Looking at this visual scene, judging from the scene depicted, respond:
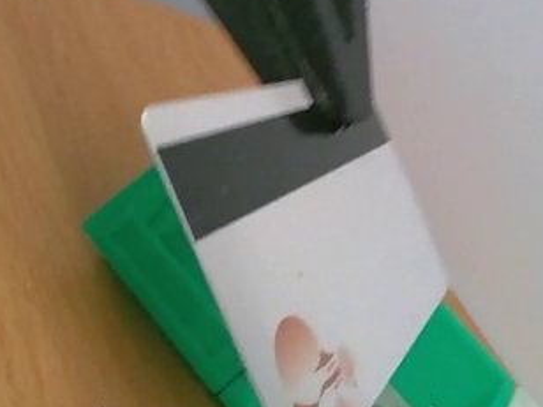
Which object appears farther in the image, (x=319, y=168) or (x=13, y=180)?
(x=13, y=180)

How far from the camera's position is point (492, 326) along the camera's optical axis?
67.7 centimetres

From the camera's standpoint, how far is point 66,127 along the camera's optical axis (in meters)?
0.48

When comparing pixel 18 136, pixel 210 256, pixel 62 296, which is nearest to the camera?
pixel 210 256

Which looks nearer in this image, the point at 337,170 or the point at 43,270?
the point at 337,170

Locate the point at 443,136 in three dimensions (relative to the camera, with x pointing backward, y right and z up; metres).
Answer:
(-0.726, 0.178, 0.070)

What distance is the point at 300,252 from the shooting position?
106 millimetres

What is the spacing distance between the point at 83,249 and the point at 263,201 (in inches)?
13.01

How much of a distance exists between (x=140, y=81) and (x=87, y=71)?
2.16 inches

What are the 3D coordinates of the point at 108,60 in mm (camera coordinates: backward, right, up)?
(-583, -138, 120)

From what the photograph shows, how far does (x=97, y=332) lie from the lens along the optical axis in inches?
14.75

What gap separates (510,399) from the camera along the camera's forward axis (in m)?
0.45

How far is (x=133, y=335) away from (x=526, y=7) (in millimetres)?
502

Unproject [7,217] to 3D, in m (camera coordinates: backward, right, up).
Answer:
(-0.390, -0.150, -0.008)

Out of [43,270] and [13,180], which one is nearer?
[43,270]

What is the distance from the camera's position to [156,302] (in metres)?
0.37

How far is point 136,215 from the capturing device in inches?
15.16

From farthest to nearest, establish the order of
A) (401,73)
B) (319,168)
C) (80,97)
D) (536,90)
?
(401,73), (536,90), (80,97), (319,168)

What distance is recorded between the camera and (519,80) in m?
0.67

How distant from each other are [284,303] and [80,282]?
12.40 inches

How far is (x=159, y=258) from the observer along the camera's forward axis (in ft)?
1.24

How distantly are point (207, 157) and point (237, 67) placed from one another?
670 millimetres
